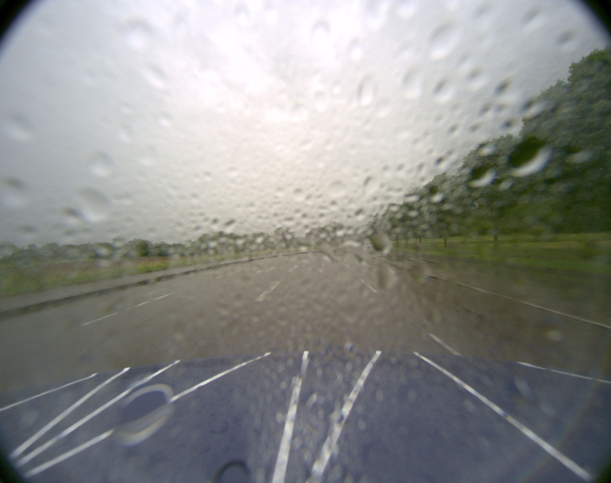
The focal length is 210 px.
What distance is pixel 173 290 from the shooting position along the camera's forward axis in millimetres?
8501

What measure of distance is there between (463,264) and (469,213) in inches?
681

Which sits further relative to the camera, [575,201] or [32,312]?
[575,201]

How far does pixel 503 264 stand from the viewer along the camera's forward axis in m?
13.2

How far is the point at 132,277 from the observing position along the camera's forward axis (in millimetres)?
11959

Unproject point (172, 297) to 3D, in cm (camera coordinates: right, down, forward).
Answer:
(-462, 185, 736)

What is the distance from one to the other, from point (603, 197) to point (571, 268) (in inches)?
479

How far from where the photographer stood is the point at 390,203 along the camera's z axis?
2356 inches

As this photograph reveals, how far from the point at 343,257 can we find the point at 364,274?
10657 mm

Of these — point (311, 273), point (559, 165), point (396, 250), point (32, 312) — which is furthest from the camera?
point (396, 250)

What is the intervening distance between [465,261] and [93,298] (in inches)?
863

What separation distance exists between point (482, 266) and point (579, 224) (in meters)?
70.8

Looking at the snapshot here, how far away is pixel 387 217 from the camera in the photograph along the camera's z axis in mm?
58653

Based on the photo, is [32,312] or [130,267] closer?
[32,312]

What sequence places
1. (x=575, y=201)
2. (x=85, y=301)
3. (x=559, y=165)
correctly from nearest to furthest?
(x=85, y=301), (x=559, y=165), (x=575, y=201)

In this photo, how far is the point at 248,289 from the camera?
8.10 meters

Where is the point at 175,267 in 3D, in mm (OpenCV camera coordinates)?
(-9461, 1669, 15468)

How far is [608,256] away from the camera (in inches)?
521

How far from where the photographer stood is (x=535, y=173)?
14.6 m

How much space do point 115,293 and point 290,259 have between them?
572 inches

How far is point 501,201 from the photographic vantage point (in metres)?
20.7

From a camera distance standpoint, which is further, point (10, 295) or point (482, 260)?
point (482, 260)

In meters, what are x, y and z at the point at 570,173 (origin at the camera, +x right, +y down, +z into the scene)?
(15.83, -4.20, 12.89)
